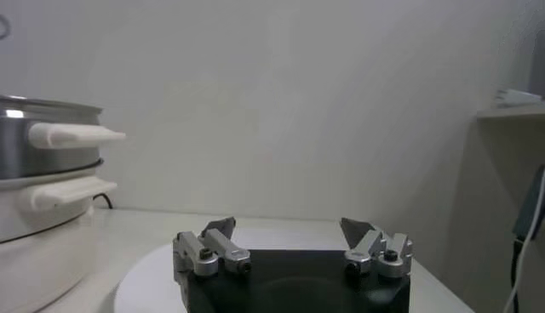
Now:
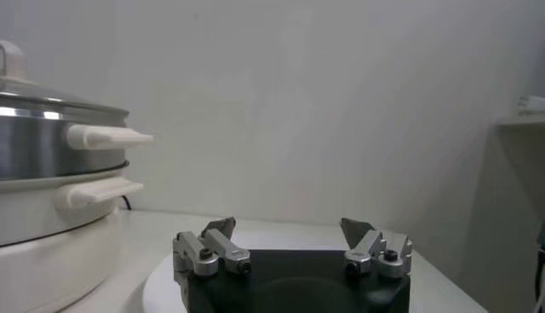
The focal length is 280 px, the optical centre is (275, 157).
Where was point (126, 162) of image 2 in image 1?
[100, 161]
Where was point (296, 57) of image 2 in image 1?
[279, 52]
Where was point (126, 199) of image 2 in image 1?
[106, 197]
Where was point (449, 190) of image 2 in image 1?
[431, 184]
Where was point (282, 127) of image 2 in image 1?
[265, 123]
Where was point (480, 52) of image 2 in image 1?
[461, 47]
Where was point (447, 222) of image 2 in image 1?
[429, 215]
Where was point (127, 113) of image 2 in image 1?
[100, 110]
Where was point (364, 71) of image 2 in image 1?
[346, 66]
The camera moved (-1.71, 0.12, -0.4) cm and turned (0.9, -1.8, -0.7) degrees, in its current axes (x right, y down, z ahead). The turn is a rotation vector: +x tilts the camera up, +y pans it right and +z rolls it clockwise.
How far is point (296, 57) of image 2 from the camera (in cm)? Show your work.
Same point in image 1: (279, 52)
Lens distortion: small
With the camera's turn undone = (279, 52) rotated by (-0.9, 1.8, 0.7) degrees = (289, 57)
Parallax in x = 289 - 296 = -7 px, too small to triangulate
Depth ~ 63.2 cm
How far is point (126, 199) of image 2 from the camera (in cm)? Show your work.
Same point in image 1: (106, 197)
Lens distortion: small
With the camera's turn undone = (106, 197) rotated by (-0.9, 1.8, 0.7) degrees = (117, 199)
Parallax in x = 117 - 126 = -9 px, too small to triangulate
Depth ~ 66.5 cm
